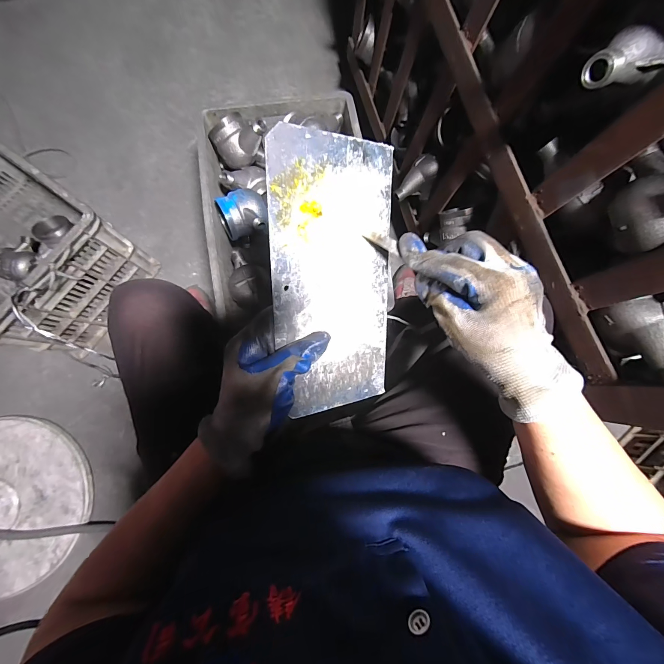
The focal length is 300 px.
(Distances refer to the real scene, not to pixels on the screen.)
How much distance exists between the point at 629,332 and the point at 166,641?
18.71 inches

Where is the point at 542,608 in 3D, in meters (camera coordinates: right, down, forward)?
(0.108, 0.142, 0.153)

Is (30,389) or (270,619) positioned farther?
(30,389)

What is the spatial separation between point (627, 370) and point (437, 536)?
1.127 ft

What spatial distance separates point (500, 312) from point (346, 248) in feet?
0.438

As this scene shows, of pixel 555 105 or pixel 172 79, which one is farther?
pixel 172 79

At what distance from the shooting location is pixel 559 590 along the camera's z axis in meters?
0.162

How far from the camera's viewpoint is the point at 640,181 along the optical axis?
0.287m

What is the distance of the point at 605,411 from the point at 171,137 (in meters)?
1.163

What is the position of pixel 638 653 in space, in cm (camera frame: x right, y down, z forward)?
(13.9, 14.6, 13.6)

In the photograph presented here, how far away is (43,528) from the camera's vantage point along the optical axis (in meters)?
0.664

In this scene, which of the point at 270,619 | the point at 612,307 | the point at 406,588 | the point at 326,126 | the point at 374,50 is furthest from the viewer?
the point at 374,50

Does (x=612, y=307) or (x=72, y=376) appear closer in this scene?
(x=612, y=307)

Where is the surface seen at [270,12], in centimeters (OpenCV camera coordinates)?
(-18.8, -97.2, 91.1)

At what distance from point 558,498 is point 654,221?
0.872 ft

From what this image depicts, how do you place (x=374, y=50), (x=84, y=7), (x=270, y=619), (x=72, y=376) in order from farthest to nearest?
(x=84, y=7)
(x=72, y=376)
(x=374, y=50)
(x=270, y=619)

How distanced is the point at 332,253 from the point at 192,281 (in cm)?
64.2

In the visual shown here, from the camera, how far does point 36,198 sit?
0.777 meters

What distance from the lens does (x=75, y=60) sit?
0.864 metres

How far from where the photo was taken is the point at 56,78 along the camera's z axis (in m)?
0.853

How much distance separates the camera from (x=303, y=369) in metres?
0.241

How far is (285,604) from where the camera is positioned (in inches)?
5.77

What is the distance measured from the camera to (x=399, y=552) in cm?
18.6
